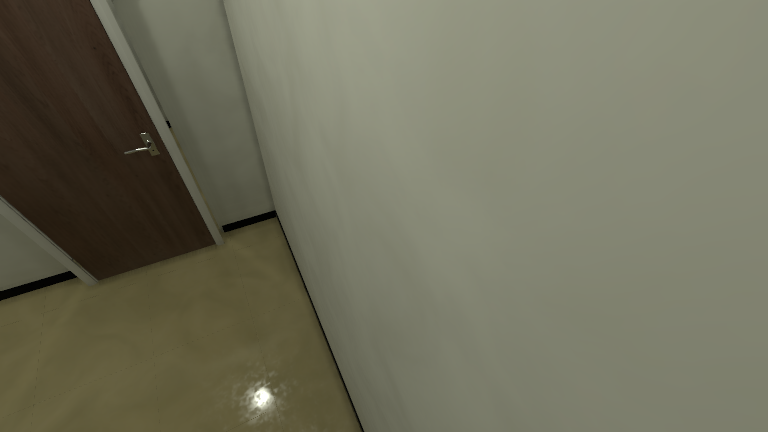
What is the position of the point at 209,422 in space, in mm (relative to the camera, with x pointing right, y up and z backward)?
(-986, -1166, -1896)

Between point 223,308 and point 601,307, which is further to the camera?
point 223,308

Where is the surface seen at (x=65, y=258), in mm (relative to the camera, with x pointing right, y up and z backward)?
(-1999, -267, -2108)

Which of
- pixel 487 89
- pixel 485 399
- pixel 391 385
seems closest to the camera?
pixel 487 89

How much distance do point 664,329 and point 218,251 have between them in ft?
9.267

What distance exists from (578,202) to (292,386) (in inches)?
87.27

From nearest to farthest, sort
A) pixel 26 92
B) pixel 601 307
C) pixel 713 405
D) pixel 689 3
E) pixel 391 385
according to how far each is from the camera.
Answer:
1. pixel 689 3
2. pixel 713 405
3. pixel 601 307
4. pixel 391 385
5. pixel 26 92

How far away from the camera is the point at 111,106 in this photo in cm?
164.4

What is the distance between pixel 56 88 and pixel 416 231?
192.2cm

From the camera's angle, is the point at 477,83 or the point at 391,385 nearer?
the point at 477,83

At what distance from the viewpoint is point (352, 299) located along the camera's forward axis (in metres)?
1.008

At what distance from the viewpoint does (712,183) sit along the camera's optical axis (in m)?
0.154

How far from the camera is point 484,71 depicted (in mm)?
258

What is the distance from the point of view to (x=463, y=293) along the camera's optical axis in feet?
1.289

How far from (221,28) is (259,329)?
180.0cm

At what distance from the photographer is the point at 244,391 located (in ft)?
6.594

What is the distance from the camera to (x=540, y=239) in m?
0.259

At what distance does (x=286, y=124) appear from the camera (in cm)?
110.7

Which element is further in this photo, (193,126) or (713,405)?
(193,126)

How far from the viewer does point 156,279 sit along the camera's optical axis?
7.938ft

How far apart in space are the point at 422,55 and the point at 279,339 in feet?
7.392

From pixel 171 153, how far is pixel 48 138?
0.505 metres

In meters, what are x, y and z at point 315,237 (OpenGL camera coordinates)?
(-0.264, -0.083, -1.293)
